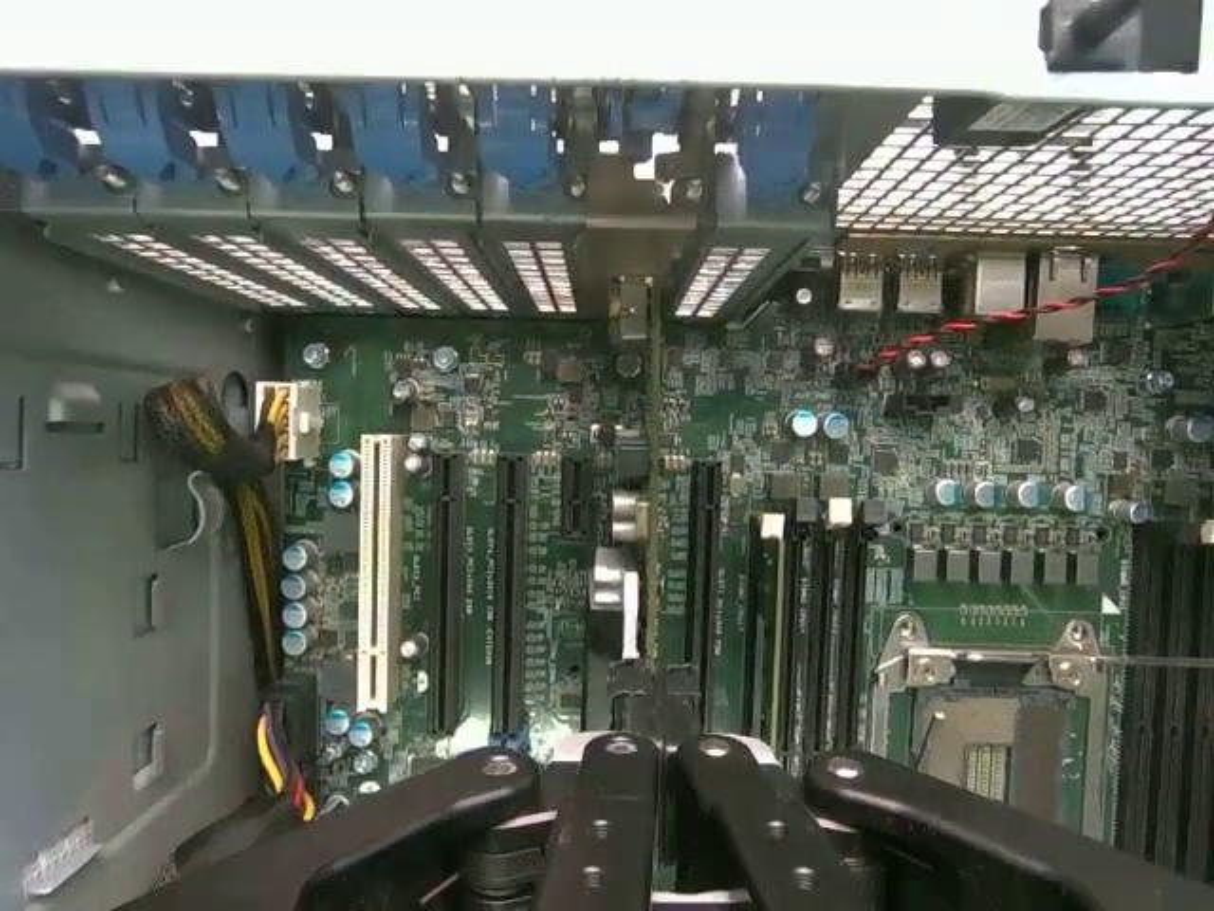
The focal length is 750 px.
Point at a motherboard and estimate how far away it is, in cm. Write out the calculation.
Location: (848, 536)
Endpoints: (285, 558), (1133, 558)
Size in pixels = 1133 - 285 = 848 px
Actual size ≈ 27.2 cm
Distance = focal length × actual size / size in pixels = 750 × 27.2 / 848 = 24.1 cm
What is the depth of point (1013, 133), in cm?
10.7
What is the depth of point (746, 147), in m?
0.116
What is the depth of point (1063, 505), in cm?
23.3
